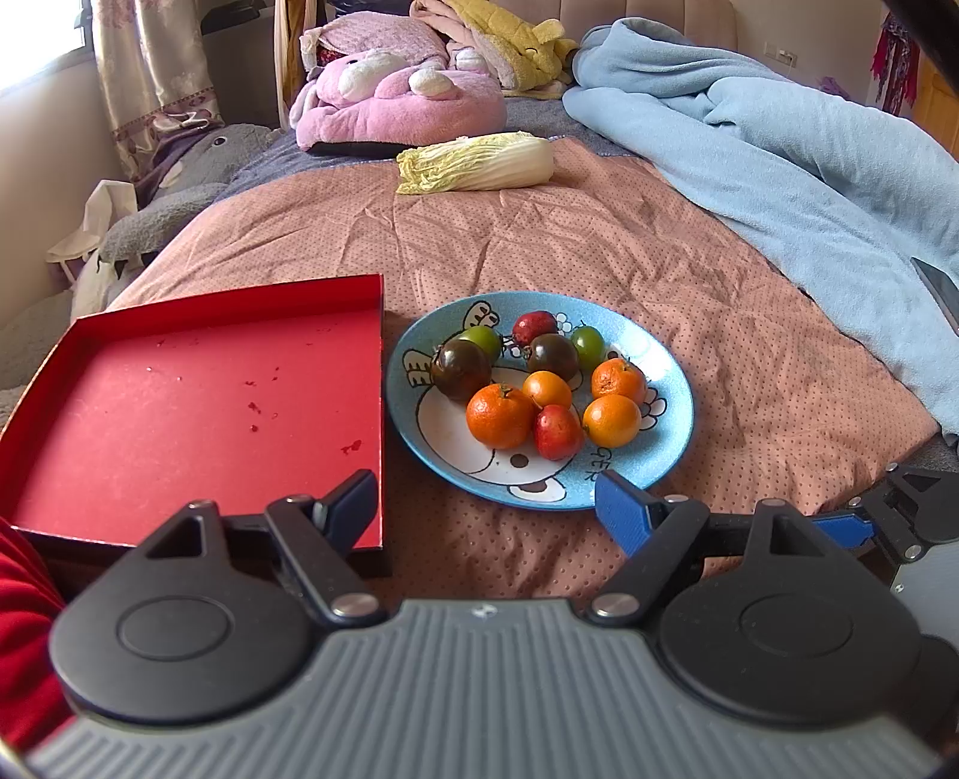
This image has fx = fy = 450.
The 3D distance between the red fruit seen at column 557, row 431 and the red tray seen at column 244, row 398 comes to 21.7 cm.
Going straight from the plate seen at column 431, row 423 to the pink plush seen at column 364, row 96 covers 62.6 cm.
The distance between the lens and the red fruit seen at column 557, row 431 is 25.1 cm.
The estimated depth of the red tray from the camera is 28.6 cm.
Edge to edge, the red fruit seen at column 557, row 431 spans 2.8 cm.
